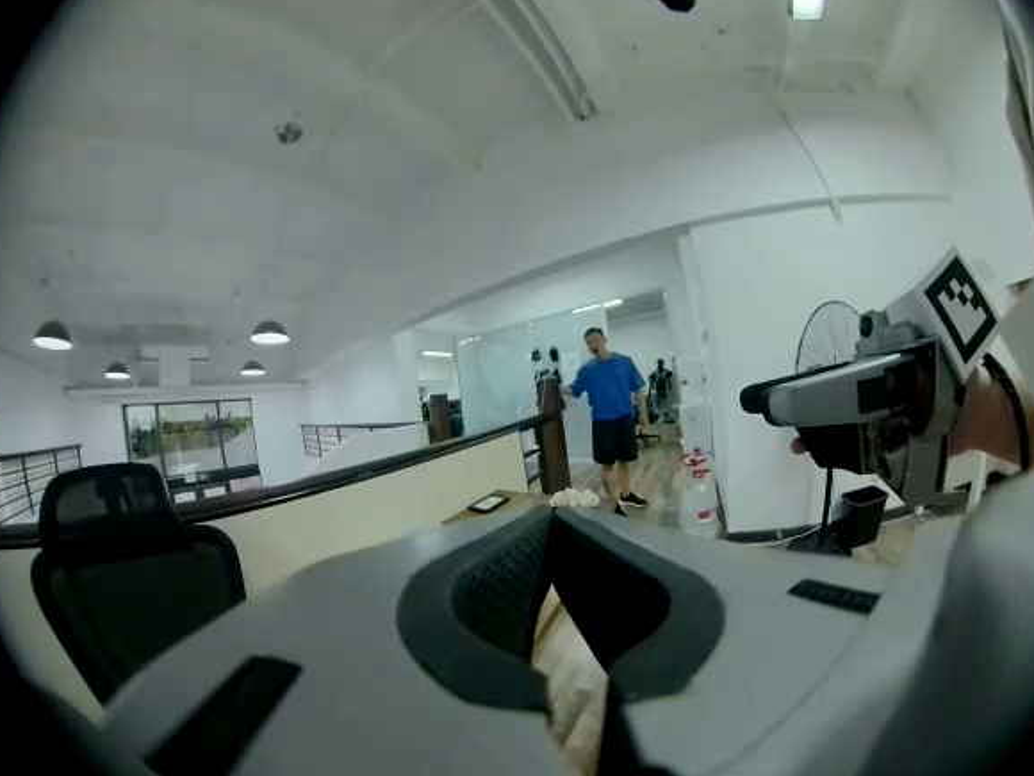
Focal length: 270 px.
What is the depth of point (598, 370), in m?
2.528
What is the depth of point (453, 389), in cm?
453.5
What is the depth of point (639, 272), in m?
3.407
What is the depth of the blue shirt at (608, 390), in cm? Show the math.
True size ≈ 57.1 cm
Opposite edges: (600, 360), (617, 419)
Size in the image = √((617 - 600)² + (419 - 360)²) = 61 px
Distance = focal length · true size / size in the image = 270 · 57.1 / 61 = 252.7 cm
